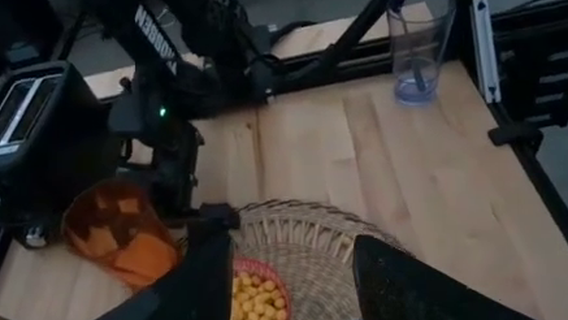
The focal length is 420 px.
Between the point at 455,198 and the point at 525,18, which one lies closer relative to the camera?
the point at 455,198

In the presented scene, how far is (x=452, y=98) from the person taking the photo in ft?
2.096

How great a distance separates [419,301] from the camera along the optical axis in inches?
2.83

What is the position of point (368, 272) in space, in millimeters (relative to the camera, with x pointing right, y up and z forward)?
(19, -25, 94)

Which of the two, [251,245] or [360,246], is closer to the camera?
[360,246]

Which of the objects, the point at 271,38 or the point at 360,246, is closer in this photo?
the point at 360,246

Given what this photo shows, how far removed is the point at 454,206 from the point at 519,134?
0.464 feet

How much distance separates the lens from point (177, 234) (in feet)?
1.734

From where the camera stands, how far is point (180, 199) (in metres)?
0.494

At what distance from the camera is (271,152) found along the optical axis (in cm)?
62.9

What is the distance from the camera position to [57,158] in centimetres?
53.2

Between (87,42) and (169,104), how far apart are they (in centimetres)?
264.6

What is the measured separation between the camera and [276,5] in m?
2.674

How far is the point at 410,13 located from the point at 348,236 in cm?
31.5

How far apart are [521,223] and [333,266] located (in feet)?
0.720

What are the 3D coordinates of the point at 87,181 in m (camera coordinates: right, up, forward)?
(-0.280, -0.031, 0.585)

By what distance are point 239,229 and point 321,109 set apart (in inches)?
9.54

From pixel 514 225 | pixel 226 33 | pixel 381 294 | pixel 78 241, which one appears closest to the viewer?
pixel 381 294

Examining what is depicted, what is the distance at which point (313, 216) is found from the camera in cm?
53.5

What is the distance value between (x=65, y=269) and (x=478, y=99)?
0.632 m

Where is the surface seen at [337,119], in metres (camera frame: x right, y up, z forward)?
(0.080, 0.062, 0.653)

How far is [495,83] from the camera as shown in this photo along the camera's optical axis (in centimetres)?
61.9

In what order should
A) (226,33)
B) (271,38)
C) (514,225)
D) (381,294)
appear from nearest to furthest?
(381,294) → (514,225) → (226,33) → (271,38)
